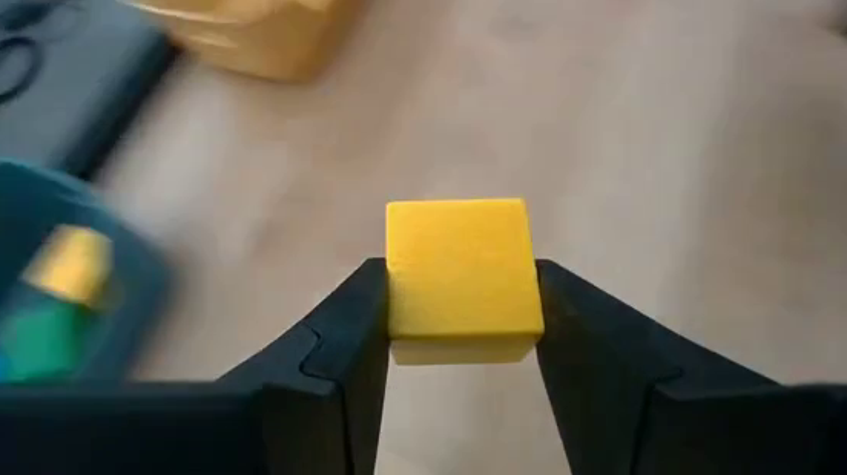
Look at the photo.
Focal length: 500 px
How far are the pincers' tips from the yellow cube at (462, 268), in m? Tell me briefly.

roughly 0.013m

